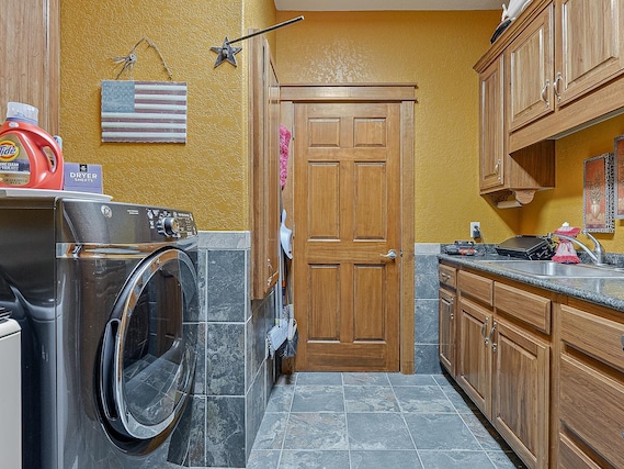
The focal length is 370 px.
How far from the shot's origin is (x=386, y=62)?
281 cm

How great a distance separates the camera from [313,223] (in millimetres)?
2856

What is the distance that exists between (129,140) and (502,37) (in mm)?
2301

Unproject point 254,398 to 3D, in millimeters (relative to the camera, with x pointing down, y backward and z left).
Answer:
(831, -1876, 289)

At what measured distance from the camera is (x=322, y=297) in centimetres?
286

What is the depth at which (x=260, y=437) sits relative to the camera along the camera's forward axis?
194 cm

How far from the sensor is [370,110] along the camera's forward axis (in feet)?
9.27

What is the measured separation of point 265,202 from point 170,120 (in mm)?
561

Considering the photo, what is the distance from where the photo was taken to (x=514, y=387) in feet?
5.23

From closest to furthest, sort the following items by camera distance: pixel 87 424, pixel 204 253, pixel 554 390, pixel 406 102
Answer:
pixel 87 424 → pixel 554 390 → pixel 204 253 → pixel 406 102

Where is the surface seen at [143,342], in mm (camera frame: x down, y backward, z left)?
(324, -1122, 508)

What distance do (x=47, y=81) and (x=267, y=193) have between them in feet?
3.34

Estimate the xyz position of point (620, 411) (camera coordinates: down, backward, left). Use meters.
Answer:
(0.50, -1.01, -0.87)

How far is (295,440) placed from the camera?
1907 mm

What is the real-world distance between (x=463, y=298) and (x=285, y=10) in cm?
247

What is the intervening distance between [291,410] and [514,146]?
214 centimetres

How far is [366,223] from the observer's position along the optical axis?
284cm

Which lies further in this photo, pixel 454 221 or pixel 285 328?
pixel 454 221

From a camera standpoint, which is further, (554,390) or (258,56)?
(258,56)

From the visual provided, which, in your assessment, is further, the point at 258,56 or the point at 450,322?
the point at 450,322

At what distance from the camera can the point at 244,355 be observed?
1639 millimetres

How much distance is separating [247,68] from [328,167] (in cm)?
125

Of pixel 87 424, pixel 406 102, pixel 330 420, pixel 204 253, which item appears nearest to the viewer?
pixel 87 424
